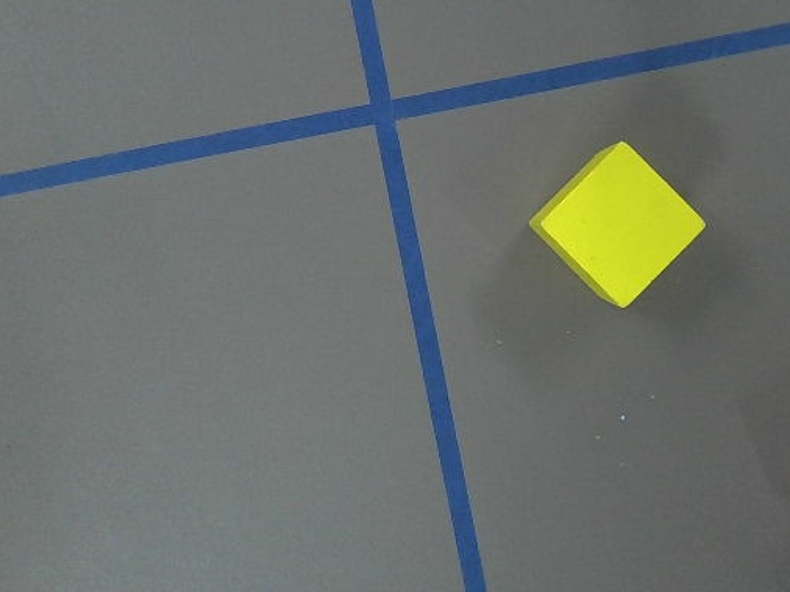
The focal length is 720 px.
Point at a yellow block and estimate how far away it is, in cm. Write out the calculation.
Pixel: (619, 224)
Edge pixels: (572, 178), (663, 269)
Span in pixels = sqrt((663 - 572)^2 + (269 - 178)^2) = 129 px
Actual span ≈ 5.2 cm
Depth = focal length * actual span / span in pixels = 720 * 5.2 / 129 = 29.0 cm
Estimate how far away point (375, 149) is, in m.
0.34
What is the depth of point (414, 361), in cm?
34.4
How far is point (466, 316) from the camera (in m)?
0.34
